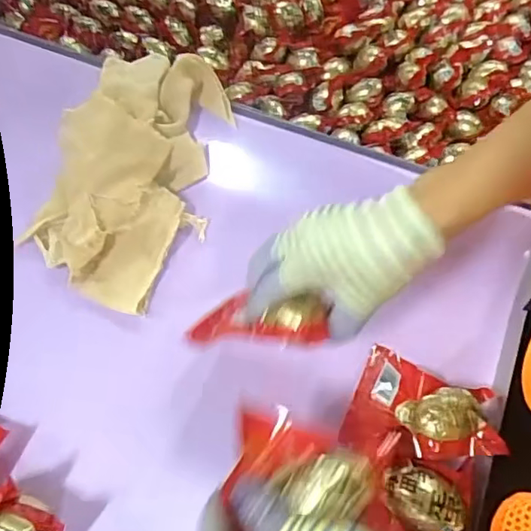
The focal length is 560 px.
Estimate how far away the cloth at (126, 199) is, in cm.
51.8
